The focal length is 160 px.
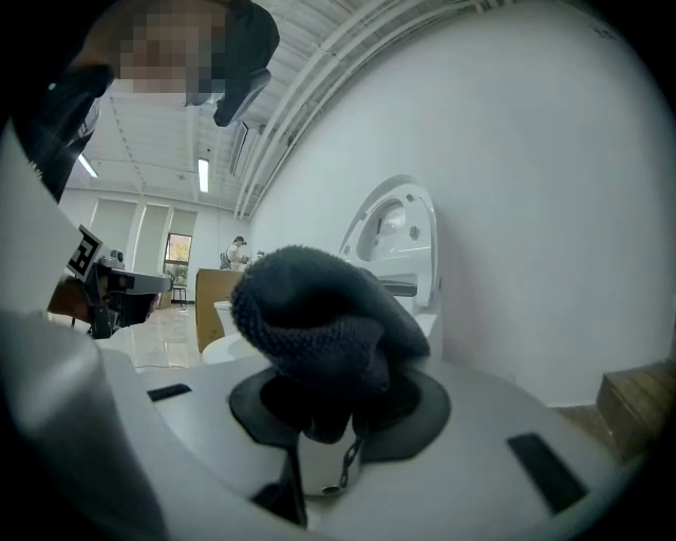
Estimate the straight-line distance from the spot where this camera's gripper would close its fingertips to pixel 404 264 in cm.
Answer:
37.2

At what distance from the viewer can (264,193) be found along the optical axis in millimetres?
2942

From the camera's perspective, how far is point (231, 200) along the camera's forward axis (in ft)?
11.845

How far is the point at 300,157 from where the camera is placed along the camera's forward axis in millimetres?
1735

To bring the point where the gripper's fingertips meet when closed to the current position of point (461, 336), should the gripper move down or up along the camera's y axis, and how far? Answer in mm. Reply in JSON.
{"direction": "down", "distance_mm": 190}

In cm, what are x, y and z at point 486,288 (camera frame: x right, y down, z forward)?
(47.1, 7.2, 41.6)

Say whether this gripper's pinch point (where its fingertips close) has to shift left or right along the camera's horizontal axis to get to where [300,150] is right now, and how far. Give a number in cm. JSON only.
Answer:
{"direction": "left", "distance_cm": 53.0}

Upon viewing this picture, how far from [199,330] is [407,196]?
1518 millimetres

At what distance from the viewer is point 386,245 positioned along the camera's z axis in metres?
0.613

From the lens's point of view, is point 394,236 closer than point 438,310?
No

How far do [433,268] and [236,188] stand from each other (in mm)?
4329

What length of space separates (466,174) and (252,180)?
3.238 m

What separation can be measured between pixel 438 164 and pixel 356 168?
54.7cm

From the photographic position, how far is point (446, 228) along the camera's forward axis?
1.748 ft

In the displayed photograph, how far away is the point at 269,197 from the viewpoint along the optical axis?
2.568 m

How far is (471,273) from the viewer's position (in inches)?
18.00

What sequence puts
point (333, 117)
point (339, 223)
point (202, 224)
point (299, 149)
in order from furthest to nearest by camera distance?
point (202, 224) > point (299, 149) > point (333, 117) > point (339, 223)

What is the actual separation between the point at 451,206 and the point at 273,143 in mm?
2391

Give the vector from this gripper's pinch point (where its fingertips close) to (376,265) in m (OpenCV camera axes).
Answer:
(0.117, -0.057, 0.395)

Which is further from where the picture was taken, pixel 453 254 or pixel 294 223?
pixel 294 223

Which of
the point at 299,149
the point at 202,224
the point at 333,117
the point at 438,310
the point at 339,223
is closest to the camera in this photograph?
the point at 438,310

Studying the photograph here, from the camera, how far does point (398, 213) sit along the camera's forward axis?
23.84 inches

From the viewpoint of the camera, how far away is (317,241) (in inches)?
47.37

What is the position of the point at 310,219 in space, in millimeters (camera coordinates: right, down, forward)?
(-275, -411, 1336)

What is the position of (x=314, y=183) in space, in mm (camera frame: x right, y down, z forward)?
(-253, -765, 1359)

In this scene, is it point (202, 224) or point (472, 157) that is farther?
point (202, 224)

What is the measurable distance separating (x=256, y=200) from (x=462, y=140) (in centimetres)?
393.6
